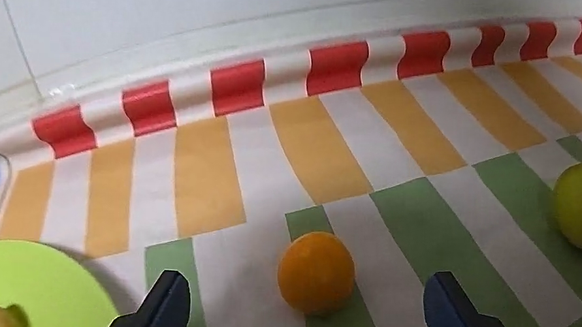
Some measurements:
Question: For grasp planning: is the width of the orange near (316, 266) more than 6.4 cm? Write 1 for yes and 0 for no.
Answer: 0

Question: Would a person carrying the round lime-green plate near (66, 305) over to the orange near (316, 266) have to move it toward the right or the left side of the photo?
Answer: right

